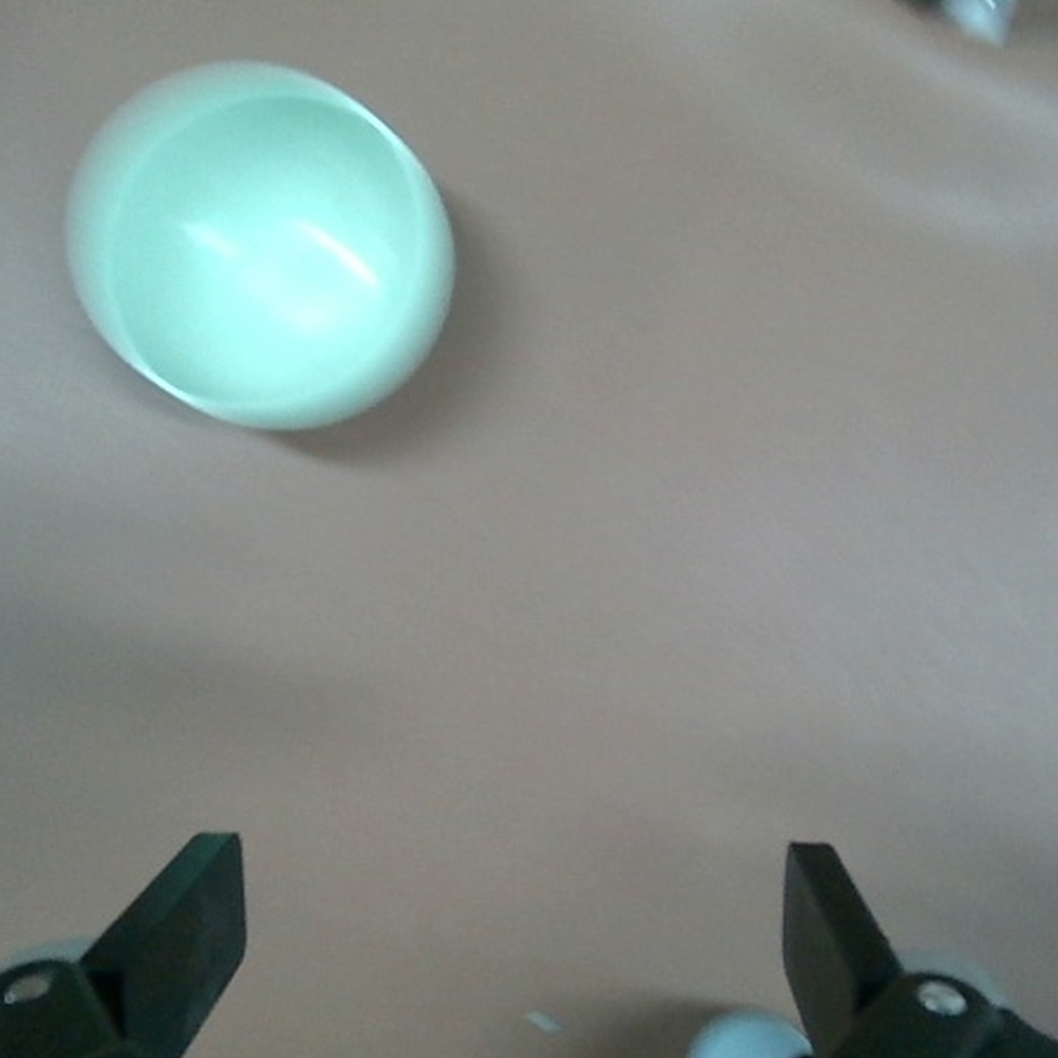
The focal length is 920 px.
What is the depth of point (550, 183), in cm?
41.5
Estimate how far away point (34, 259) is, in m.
0.399
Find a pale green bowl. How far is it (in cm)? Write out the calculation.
Location: (261, 247)
Edges: (165, 389), (356, 103)
Size in the image = sqrt((356 - 165)^2 + (389 - 103)^2) = 344 px
Actual size: about 13.5 cm
Distance from the camera = focal length * actual size / size in the image = 920 * 13.5 / 344 = 36.1 cm
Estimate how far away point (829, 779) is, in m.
0.419
